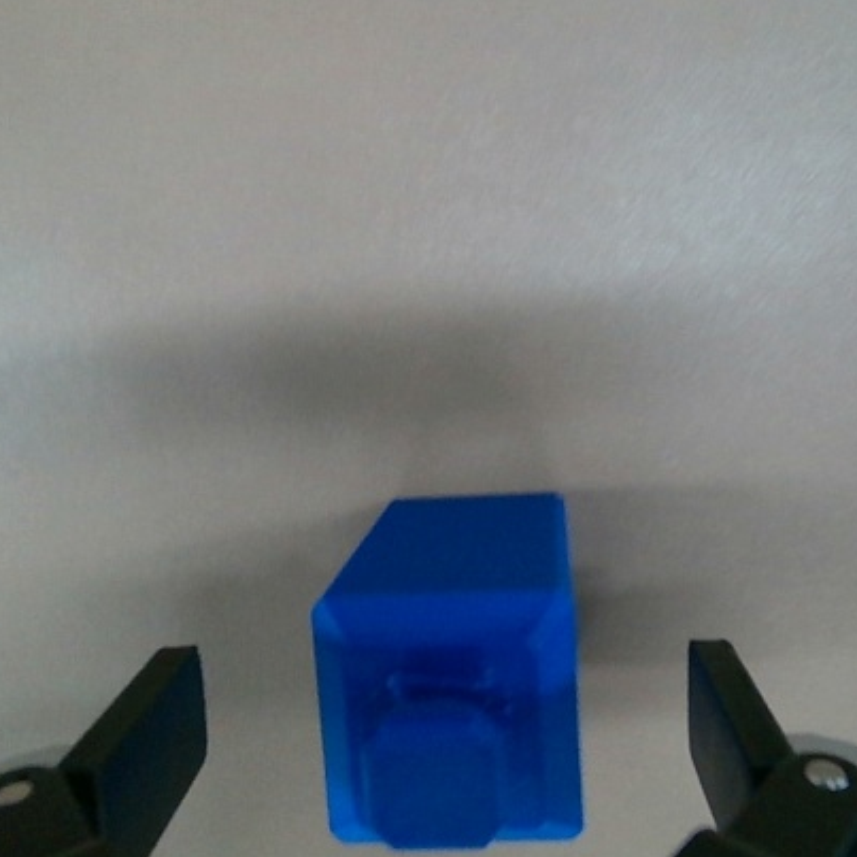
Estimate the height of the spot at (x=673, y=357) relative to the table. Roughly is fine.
0 centimeters.
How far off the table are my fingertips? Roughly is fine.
5 centimeters.
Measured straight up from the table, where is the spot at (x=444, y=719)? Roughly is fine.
8 centimeters.
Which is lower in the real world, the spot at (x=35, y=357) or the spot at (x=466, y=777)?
The spot at (x=35, y=357).
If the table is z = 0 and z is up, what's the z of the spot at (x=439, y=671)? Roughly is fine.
7 centimeters.
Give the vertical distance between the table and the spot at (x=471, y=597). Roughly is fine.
7 centimeters.
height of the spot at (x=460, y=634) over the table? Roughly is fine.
7 centimeters.
